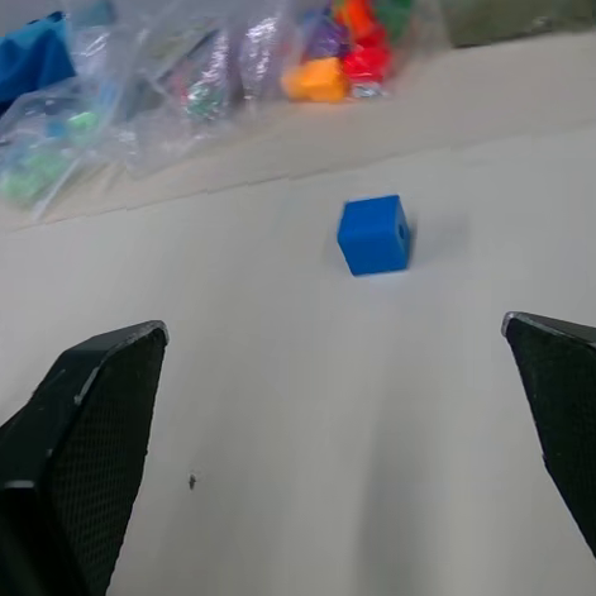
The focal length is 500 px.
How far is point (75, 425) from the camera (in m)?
0.062
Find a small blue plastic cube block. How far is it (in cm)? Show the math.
Position in the image: (373, 230)
Endpoints: (368, 199), (379, 272)
Size in the image = √((379 - 368)² + (272 - 199)²) = 74 px
Real size ≈ 3.7 cm
Depth = focal length × real size / size in the image = 500 × 3.7 / 74 = 25.0 cm
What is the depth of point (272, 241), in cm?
31.0
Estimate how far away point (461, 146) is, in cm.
29.9
